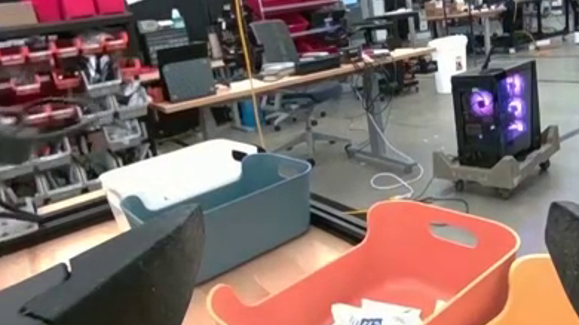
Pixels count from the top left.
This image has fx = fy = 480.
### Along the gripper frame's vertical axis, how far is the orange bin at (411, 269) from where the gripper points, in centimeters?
down by 21.1

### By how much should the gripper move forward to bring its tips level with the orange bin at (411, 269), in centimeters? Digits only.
27.4

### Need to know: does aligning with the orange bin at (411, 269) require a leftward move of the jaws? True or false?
false

